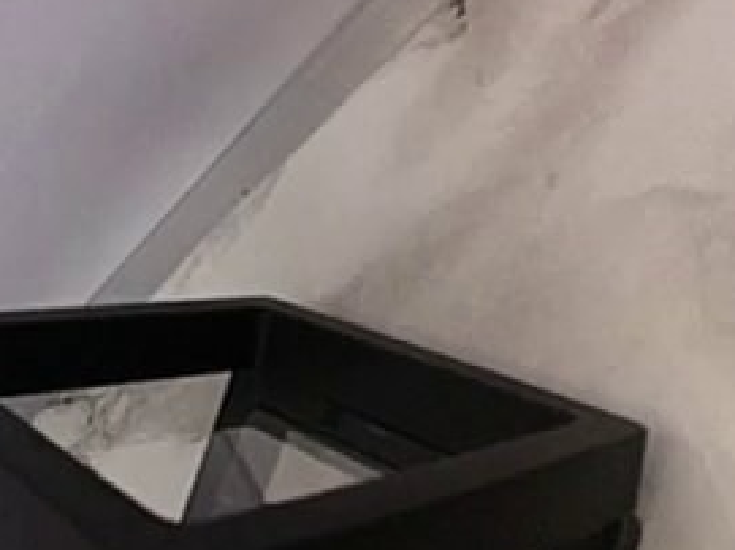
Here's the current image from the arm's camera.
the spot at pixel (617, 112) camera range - 12.9 cm
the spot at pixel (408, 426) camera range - 12.1 cm
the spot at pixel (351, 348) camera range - 12.9 cm
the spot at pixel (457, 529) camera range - 7.8 cm
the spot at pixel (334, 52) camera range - 17.7 cm
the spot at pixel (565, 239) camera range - 13.0 cm
